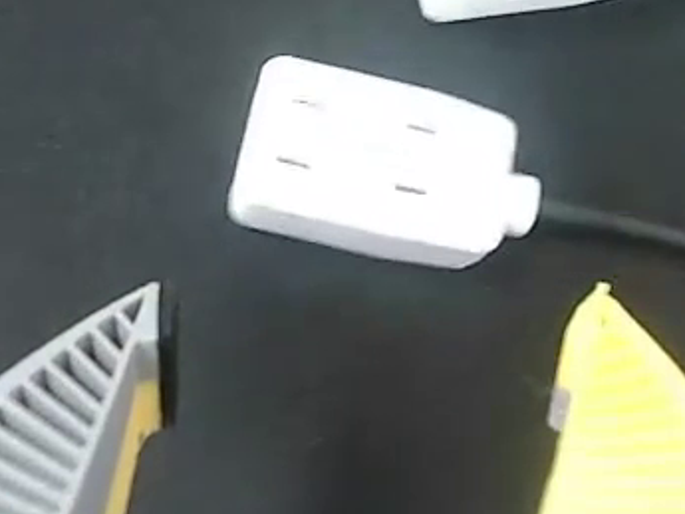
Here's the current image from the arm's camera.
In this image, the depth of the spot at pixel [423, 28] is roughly 22.7 cm.
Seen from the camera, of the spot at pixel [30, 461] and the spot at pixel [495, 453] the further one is the spot at pixel [495, 453].
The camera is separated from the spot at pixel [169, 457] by 19.5 cm.
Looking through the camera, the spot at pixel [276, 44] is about 22.4 cm away.
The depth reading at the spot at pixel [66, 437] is 10.1 cm.
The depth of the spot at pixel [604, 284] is 20.9 cm.
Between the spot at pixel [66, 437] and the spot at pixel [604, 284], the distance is 14.0 cm.
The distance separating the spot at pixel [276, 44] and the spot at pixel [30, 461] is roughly 15.0 cm.
